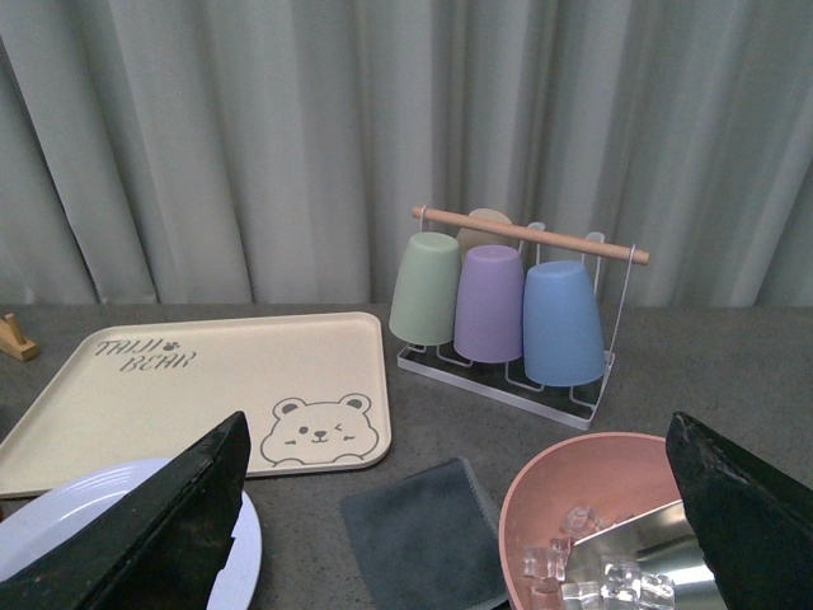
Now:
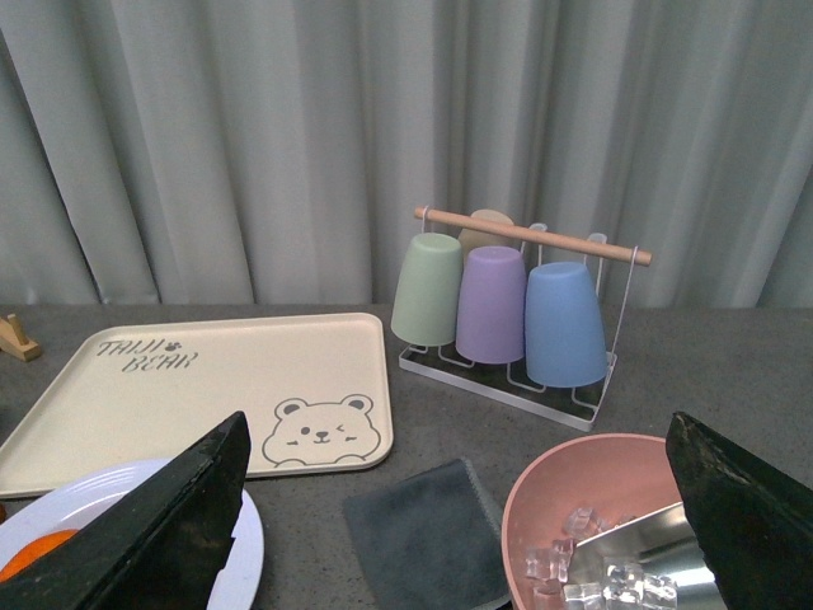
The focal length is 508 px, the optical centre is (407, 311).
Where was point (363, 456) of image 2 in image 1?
[361, 456]
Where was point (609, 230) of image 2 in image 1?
[607, 229]
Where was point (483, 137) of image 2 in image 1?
[481, 137]
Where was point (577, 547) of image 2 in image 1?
[574, 545]
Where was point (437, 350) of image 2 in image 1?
[435, 349]
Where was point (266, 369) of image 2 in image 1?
[264, 368]
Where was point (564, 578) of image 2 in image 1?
[562, 577]
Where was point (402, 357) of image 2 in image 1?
[400, 356]
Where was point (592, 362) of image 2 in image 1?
[590, 361]
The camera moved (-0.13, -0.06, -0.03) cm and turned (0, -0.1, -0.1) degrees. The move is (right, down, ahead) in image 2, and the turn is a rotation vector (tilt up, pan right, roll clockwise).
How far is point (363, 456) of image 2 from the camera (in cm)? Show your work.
Same point in image 1: (361, 456)
Lens distortion: small
Corrected for the turn = (361, 456) rotated by (0, 0.1, 0.1) degrees = (362, 456)
Shift in x = 362 - 363 = -1 px, too small to triangulate
Depth by eye ≈ 48.6 cm
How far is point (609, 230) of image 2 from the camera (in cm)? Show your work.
Same point in image 1: (607, 229)
Lens distortion: small
Corrected for the turn = (607, 229) rotated by (0, 0.1, 0.1) degrees = (608, 229)
Shift in x = 608 - 609 = -1 px, too small to triangulate
Depth by eye ≈ 71.8 cm
